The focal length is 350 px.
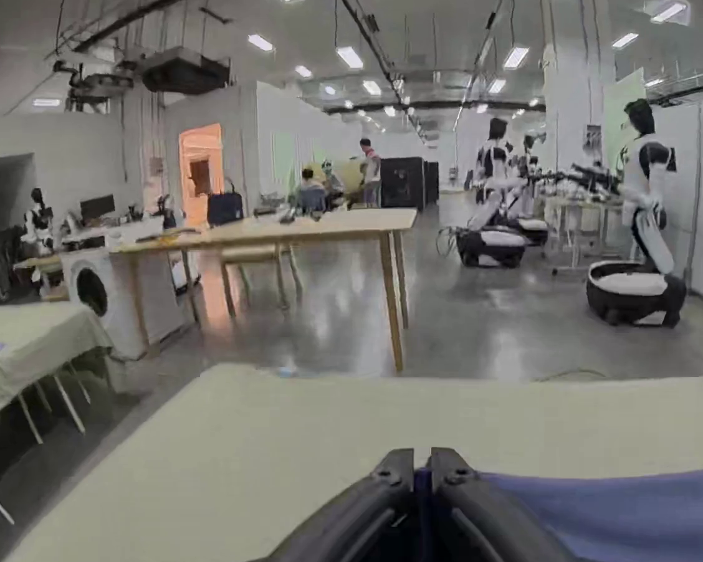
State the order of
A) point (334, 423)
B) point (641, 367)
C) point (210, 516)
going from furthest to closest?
1. point (641, 367)
2. point (334, 423)
3. point (210, 516)

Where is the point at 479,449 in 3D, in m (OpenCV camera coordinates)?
(0.227, 0.312, 0.571)

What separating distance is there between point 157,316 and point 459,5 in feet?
25.387

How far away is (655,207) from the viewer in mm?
1594

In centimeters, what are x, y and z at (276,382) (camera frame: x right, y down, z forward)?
(-20.0, 25.8, 88.8)

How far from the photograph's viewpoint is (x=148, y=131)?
6.270 m

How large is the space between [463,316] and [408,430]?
1.821 metres

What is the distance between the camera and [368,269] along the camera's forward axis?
12.444 ft

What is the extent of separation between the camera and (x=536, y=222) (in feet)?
13.509

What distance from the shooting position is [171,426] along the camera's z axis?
72.7cm

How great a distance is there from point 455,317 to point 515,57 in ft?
19.180

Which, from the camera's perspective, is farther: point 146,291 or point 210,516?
point 146,291

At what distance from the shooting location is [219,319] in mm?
2698

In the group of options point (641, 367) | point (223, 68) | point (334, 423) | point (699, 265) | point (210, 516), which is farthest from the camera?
point (223, 68)

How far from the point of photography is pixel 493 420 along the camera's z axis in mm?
643

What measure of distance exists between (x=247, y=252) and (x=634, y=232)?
9.400 ft

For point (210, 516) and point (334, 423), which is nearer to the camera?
point (210, 516)

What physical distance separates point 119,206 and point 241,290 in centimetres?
501.7

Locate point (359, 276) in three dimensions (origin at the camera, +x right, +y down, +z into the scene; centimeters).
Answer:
(7.6, -4.1, 354.3)

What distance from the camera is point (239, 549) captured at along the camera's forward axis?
416mm

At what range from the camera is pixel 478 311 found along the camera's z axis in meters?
2.397

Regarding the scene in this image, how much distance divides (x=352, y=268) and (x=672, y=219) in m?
3.366

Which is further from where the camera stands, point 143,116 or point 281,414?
point 143,116
